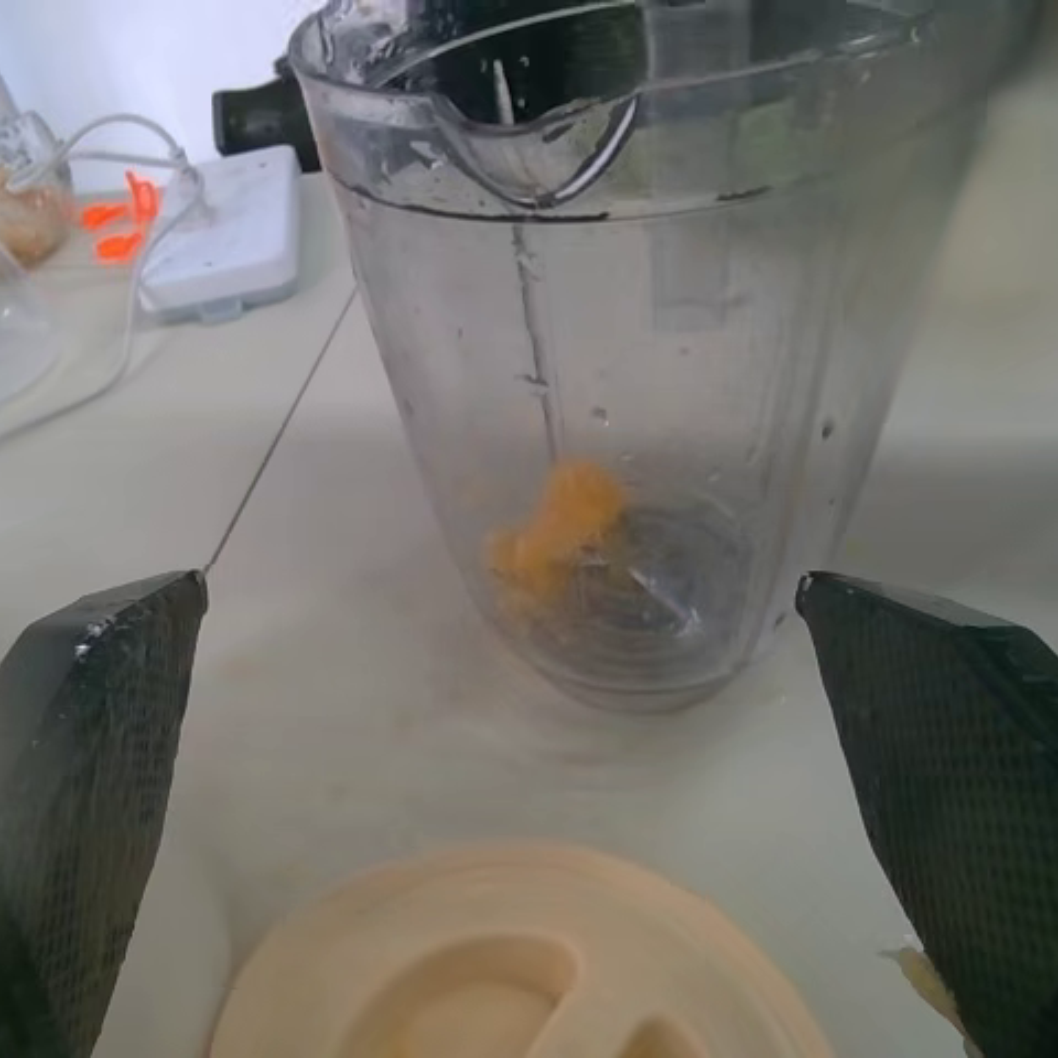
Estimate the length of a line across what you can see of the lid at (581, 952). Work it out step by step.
Physical size ≈ 10.9 cm
Edges: (256, 952), (761, 952)
Apparent size = 761 − 256 = 505 px
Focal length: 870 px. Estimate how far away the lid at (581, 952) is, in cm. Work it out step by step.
Depth = focal length × physical size ÷ apparent size = 870 × 10.9 ÷ 505 = 18.8 cm
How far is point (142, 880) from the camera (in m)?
0.079
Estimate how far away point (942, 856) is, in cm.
7.3
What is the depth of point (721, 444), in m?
0.163
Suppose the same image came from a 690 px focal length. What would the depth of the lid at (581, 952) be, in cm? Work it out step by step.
Depth = focal length × physical size ÷ apparent size = 690 × 10.9 ÷ 505 = 14.9 cm
